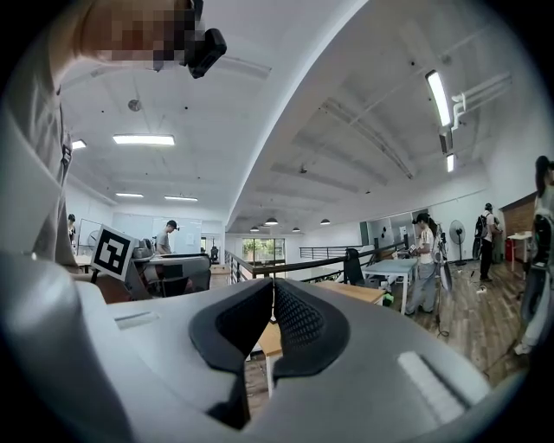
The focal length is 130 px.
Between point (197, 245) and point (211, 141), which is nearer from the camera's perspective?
point (211, 141)

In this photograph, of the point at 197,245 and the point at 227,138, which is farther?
the point at 197,245

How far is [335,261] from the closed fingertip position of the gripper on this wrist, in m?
2.150

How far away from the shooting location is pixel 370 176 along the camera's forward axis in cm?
431.8

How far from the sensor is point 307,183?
212.96 inches

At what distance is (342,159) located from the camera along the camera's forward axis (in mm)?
3575

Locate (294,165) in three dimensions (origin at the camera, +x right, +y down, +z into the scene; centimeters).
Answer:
(61.4, -173.2, 414.1)

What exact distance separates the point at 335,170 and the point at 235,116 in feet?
12.196

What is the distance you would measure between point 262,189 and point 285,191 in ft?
3.491

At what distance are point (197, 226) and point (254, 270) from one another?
5.136 meters

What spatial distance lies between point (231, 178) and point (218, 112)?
281.9 cm

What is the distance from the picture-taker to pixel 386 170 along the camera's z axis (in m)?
3.875

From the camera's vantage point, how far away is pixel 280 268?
1.529 m

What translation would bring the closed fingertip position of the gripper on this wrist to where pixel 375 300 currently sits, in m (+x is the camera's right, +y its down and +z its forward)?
(0.856, 0.660, 0.742)

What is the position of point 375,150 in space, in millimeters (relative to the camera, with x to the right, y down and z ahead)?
(2853, -1953, 2984)

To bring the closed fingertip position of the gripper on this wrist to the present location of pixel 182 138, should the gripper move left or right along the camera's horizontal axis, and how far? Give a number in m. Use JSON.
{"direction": "left", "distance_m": 2.387}

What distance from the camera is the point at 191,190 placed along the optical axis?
533.8 cm

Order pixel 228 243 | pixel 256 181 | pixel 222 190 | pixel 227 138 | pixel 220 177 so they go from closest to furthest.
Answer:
pixel 256 181 < pixel 227 138 < pixel 220 177 < pixel 222 190 < pixel 228 243

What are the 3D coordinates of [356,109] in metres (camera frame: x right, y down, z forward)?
(1.486, -2.018, 1.782)

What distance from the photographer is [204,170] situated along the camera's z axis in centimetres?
412.2

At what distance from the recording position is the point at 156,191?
474.5cm

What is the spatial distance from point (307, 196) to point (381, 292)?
5.806 meters

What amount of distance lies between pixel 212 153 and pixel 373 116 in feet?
13.489

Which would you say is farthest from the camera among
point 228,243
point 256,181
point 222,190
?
point 228,243

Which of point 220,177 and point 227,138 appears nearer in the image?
point 227,138

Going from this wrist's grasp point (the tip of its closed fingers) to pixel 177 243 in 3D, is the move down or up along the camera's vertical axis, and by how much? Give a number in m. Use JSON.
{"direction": "down", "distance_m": 1.061}

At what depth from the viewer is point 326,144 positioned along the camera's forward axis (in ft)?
10.073
